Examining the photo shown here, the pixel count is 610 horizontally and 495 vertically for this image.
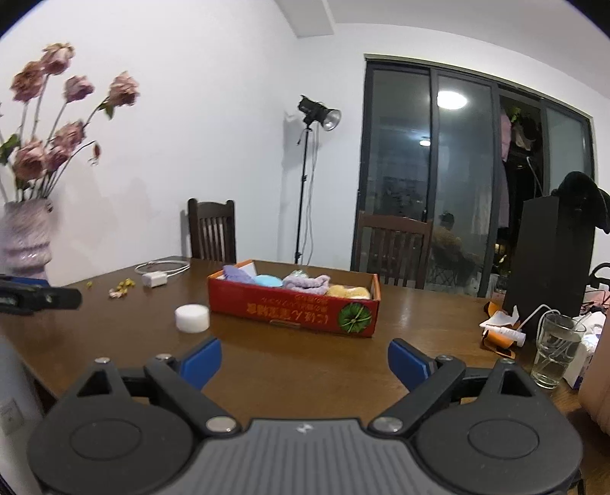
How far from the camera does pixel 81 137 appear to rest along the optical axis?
1.348 feet

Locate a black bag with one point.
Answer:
(551, 259)

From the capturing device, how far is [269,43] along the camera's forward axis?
1453 mm

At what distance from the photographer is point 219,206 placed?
1318 mm

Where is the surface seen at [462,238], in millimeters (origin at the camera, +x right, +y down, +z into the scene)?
(1287, -306, 2067)

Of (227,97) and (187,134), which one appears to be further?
(227,97)

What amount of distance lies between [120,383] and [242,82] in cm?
170.1

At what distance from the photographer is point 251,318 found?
0.53 m

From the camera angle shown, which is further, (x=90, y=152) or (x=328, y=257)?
(x=328, y=257)

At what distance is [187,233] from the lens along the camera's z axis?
1.15 m

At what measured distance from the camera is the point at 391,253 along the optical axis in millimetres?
1472

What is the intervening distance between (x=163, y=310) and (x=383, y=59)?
8.029 ft

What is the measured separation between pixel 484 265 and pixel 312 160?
164.3cm

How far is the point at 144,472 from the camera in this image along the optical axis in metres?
0.04

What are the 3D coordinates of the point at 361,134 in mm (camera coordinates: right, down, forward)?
(436, -1103, 1995)

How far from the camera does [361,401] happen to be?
1.024 ft

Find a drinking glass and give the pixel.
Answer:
(554, 348)

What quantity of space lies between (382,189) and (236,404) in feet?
7.12
